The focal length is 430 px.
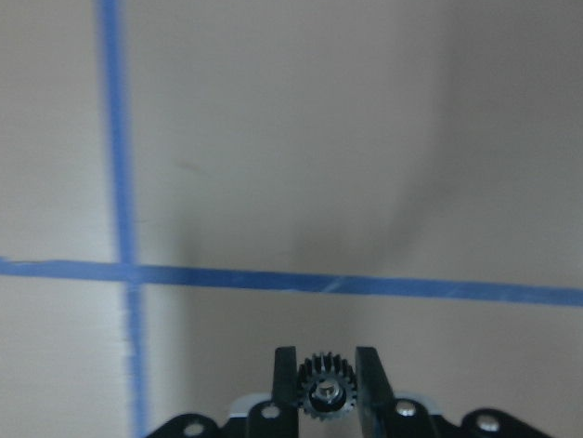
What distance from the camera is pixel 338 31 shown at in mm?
216

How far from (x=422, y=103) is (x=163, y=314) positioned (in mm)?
190

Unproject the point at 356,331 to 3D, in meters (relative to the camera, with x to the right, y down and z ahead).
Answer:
(0.039, 0.068, 0.259)

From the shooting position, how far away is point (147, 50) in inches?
8.65

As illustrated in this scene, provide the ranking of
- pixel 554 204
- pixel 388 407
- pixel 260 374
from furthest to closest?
pixel 260 374
pixel 554 204
pixel 388 407

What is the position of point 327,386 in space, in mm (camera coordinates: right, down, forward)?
(13, 60, 155)

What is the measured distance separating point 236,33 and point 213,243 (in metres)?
0.113

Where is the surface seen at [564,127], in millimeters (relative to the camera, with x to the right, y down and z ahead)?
(145, -48, 228)

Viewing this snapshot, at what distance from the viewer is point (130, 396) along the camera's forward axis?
27.5 cm

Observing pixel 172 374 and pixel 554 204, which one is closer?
pixel 554 204

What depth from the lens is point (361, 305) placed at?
25.5cm

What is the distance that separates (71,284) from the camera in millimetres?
255

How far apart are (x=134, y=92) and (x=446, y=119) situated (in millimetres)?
164

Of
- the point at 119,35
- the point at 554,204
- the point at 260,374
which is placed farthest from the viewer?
the point at 260,374

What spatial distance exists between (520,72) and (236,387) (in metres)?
0.242

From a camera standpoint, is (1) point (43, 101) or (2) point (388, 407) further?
(1) point (43, 101)

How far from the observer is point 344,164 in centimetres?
23.4

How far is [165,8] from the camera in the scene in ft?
0.704

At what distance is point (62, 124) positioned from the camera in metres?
0.230

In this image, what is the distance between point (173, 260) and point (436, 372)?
6.86 inches

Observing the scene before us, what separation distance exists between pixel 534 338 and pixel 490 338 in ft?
0.087

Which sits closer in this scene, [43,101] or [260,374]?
[43,101]

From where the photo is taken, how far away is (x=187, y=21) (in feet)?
0.709
